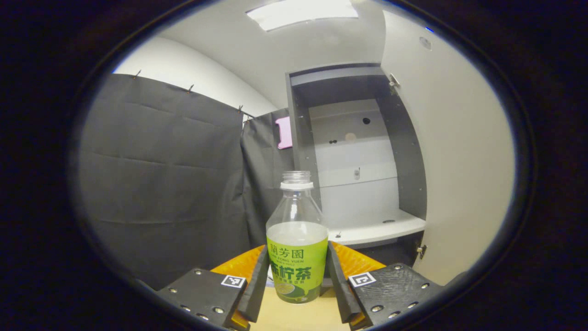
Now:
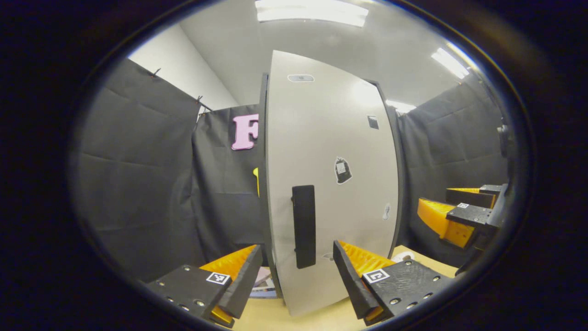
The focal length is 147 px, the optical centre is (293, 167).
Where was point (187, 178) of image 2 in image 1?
[239, 177]
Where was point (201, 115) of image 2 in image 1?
[246, 122]
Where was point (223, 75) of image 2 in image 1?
[257, 84]
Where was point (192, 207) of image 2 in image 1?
[243, 203]
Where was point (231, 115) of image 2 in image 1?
[273, 119]
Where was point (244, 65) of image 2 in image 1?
[274, 72]
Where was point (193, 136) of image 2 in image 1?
[241, 141]
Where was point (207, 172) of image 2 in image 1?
[257, 171]
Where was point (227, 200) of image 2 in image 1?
[277, 195]
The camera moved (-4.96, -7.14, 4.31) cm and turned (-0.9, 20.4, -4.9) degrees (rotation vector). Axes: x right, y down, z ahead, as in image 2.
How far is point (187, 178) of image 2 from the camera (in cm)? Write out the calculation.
Same point in image 1: (239, 177)
Lens distortion: too large to triangulate
Estimated depth ≈ 96.2 cm
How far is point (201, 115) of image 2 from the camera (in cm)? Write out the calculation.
Same point in image 1: (246, 122)
Lens distortion: too large to triangulate
Estimated depth ≈ 122.0 cm
